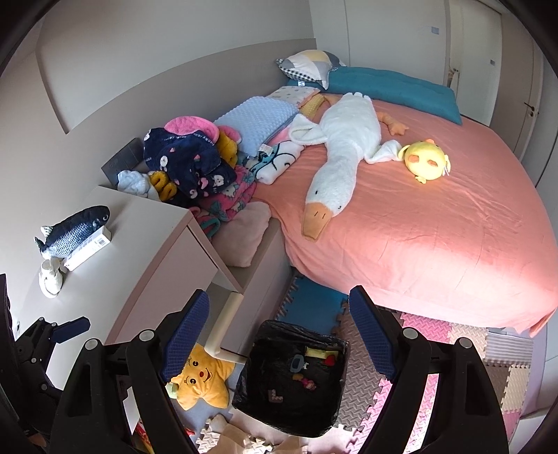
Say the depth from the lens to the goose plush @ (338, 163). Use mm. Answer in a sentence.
In camera coordinates, the goose plush @ (338, 163) has a depth of 637 millimeters.
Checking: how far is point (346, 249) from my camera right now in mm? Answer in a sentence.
Judging by eye, point (346, 249) is 667 millimeters from the camera.
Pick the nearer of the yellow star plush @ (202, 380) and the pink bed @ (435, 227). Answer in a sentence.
Of the two, the yellow star plush @ (202, 380) and the pink bed @ (435, 227), the one nearest the camera is the pink bed.
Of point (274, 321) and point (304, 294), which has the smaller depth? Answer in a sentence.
In the depth comparison of point (274, 321) and point (304, 294), the closer one is point (274, 321).
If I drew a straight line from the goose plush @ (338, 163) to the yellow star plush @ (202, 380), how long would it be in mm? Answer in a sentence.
The distance from the goose plush @ (338, 163) to the yellow star plush @ (202, 380) is 970 millimeters.
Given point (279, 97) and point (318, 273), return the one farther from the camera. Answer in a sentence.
Of point (279, 97) and point (318, 273), the one with the larger depth is point (279, 97).
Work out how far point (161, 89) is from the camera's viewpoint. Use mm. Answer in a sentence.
Judging by eye, point (161, 89) is 598 millimeters from the camera.
